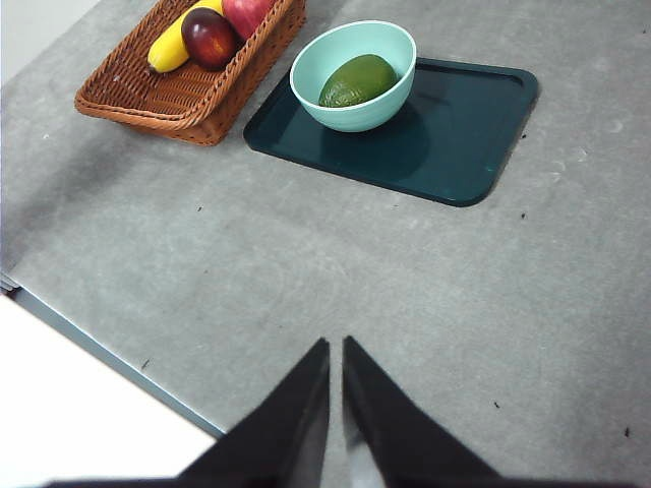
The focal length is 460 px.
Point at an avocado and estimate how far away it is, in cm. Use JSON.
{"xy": [358, 80], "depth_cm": 42.2}
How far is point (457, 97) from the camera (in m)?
0.45
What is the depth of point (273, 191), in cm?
44.7
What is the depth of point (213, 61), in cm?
53.5
